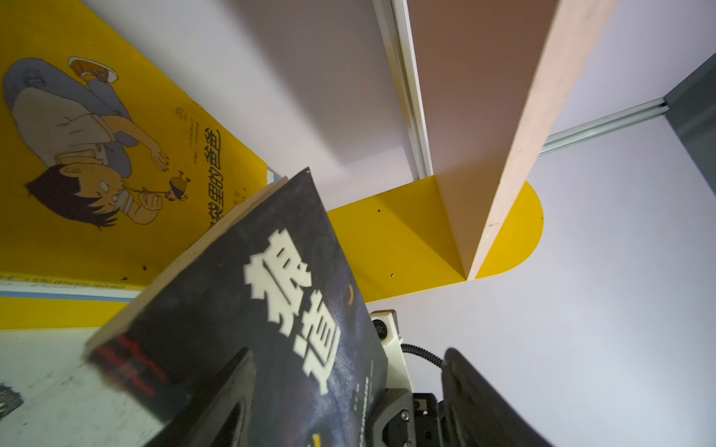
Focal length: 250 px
| camera proximity the spot at x=575, y=183 vs the spot at x=247, y=73 | spot at x=247, y=73 |
| the yellow cartoon book at x=97, y=155-to-spot at x=110, y=424 depth gap (cm) | 11.2 |
| the spot at x=463, y=304 depth (from camera) (cm) | 67.0 |
| 3D distance between the spot at x=394, y=331 and the yellow cartoon book at x=97, y=155 (cm) | 28.4 |
| d(the spot at x=56, y=126, the spot at x=463, y=304) (cm) | 74.9 |
| the spot at x=247, y=73 ↔ the spot at x=575, y=183 distance (cm) | 77.1 |
| the spot at x=394, y=331 observed depth (cm) | 28.3 |
